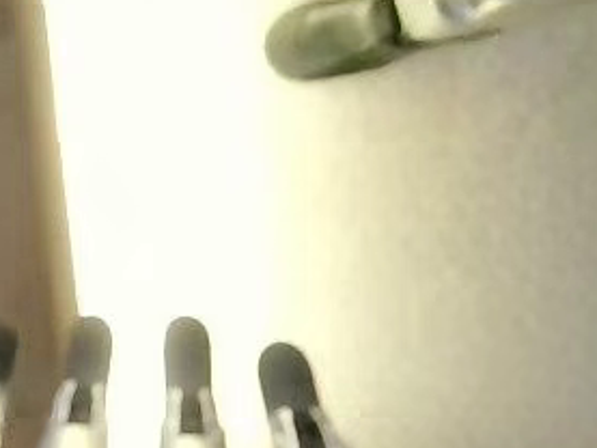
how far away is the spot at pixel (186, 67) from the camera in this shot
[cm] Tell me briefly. The spot at pixel (186, 67) sits about 57.4 cm away.
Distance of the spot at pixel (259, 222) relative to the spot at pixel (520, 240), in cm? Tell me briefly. ~19.3 cm
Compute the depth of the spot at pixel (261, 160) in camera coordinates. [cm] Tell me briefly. 58.0 cm from the camera.
